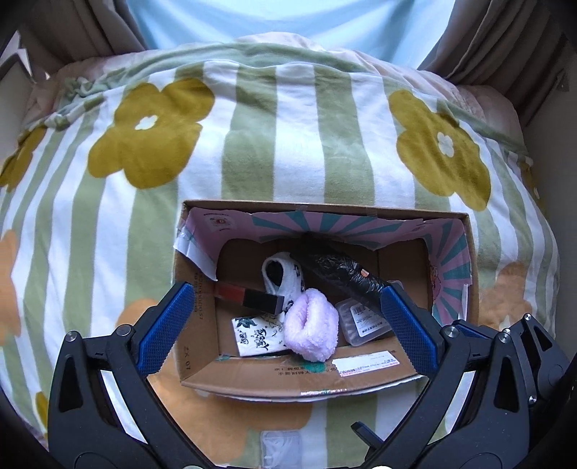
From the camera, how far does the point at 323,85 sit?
36.1cm

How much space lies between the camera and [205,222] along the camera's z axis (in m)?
0.22

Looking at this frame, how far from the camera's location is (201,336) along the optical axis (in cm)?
20.8

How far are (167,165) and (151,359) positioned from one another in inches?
12.26

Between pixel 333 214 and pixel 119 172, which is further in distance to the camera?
pixel 119 172

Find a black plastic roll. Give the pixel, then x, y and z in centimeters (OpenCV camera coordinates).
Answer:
[339, 271], at (5.6, 4.8, 23.1)

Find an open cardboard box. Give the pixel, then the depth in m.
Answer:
[325,207], 0.193 m

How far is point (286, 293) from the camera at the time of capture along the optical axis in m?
0.24

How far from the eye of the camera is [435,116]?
0.35m

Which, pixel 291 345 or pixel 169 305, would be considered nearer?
pixel 169 305

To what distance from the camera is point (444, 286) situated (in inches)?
9.37

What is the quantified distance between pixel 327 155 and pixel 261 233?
0.502ft

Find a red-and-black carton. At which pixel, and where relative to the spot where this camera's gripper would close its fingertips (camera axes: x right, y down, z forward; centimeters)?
(252, 298), offset (-3.8, 4.4, 10.4)

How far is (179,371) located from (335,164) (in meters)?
0.32

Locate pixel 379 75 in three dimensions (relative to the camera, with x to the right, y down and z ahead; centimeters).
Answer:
(20.2, -33.2, 37.6)

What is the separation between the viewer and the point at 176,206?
287 mm

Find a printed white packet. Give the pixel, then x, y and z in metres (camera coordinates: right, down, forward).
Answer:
[258, 336], at (-0.033, 0.124, 0.230)

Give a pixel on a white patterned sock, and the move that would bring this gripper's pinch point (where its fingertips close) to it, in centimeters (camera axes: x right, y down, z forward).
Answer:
(283, 280), offset (-0.4, 2.4, 10.9)

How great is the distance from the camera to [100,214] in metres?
0.27

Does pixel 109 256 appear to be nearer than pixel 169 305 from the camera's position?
No

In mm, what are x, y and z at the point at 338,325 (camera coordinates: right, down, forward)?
(61, 120, 246)

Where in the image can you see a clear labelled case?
[364,321]

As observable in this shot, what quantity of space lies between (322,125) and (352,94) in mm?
114
